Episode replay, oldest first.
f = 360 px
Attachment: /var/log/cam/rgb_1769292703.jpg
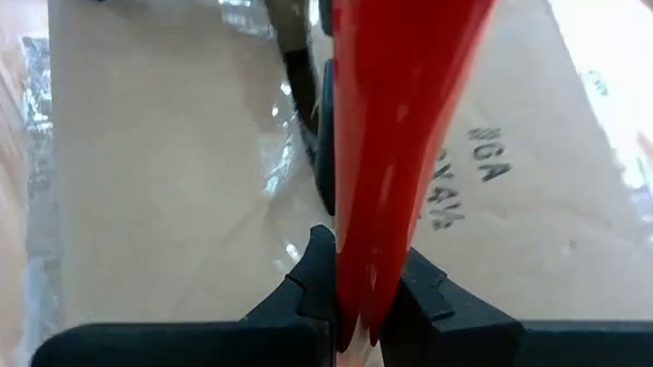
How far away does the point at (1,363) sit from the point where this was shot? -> 26.4 cm
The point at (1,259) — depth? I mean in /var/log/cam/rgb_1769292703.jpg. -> 28.3 cm
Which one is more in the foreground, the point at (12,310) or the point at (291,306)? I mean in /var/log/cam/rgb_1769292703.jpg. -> the point at (291,306)
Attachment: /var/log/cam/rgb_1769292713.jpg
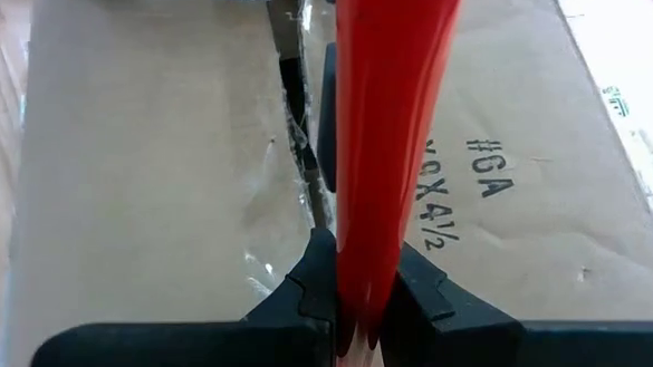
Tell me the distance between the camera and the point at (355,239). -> 6.6 cm
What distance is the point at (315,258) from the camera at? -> 8.2 cm
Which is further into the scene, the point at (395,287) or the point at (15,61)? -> the point at (15,61)
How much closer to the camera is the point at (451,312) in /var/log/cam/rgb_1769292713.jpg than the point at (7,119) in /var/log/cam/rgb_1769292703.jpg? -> 25.3 cm
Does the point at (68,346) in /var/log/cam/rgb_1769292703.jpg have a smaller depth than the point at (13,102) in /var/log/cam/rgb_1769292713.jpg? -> yes
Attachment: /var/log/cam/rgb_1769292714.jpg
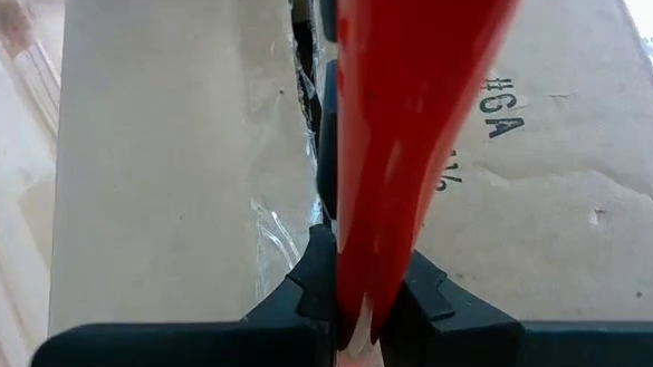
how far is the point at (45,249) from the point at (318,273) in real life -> 34.0 cm
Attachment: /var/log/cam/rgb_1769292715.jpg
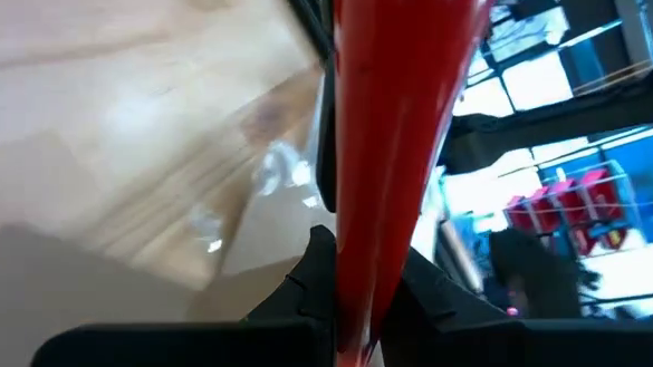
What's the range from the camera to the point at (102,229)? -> 20.5 cm
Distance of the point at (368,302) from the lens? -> 7.2 cm
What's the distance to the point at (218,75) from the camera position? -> 33.3 cm
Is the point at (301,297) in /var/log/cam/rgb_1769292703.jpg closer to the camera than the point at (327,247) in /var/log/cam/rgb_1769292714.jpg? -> yes
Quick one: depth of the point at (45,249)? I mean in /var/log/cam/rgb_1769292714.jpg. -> 30.9 cm
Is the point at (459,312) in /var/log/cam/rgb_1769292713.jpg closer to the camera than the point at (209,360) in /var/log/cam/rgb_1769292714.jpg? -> no
